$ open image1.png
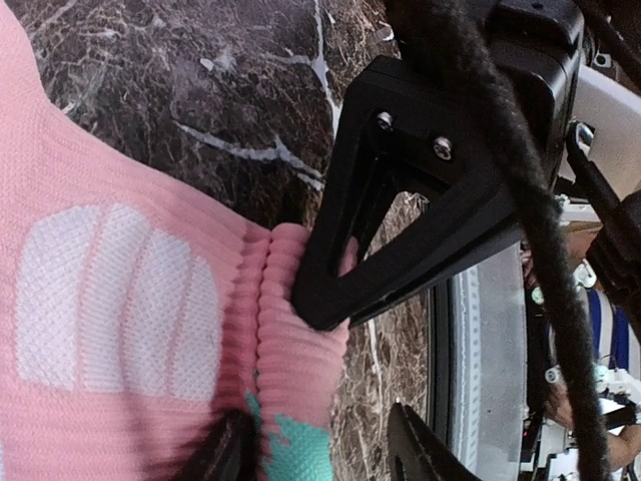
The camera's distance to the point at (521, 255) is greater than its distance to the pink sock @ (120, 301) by 55cm.
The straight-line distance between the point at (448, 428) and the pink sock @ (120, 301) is 25cm.
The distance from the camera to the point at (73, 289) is 6cm.
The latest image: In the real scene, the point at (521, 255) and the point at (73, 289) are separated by 74cm, point to point.
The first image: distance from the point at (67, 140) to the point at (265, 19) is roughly 12cm
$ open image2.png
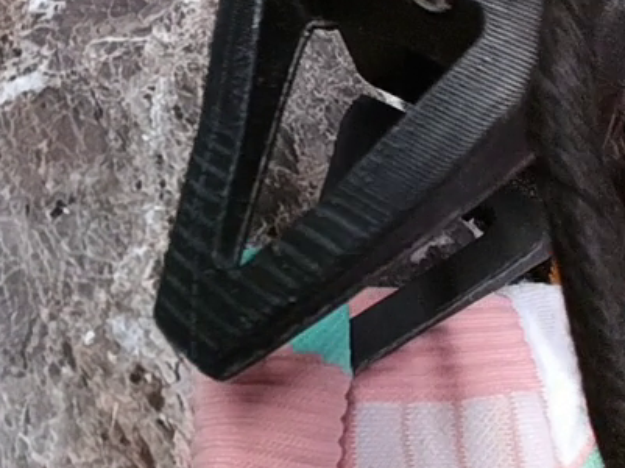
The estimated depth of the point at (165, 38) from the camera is 17cm.
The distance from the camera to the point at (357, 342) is 12cm.
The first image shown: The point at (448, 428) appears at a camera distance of 23cm.
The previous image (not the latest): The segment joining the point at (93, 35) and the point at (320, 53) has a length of 13cm.
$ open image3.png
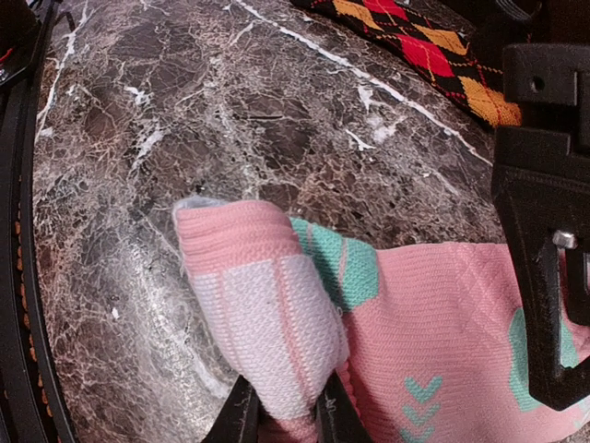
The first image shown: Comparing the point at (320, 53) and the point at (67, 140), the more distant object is the point at (320, 53).
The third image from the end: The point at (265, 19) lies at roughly 14cm from the camera.
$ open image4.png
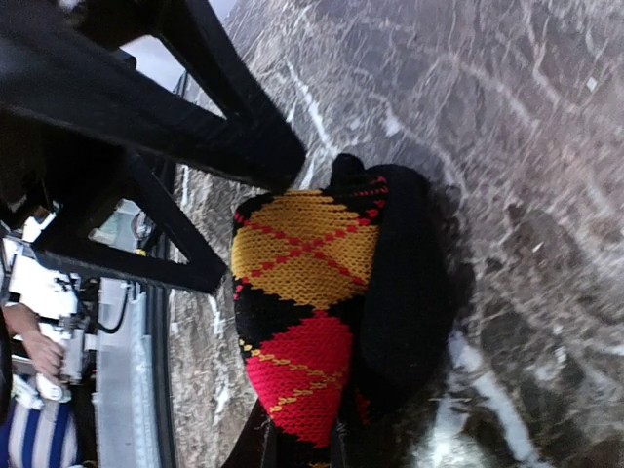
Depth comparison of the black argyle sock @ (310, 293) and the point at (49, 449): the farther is the point at (49, 449).
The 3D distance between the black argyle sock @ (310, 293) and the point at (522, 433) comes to 6cm.
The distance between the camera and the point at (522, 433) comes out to 6cm.
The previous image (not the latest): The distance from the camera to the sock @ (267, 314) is 8cm.
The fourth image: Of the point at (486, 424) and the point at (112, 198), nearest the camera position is the point at (486, 424).
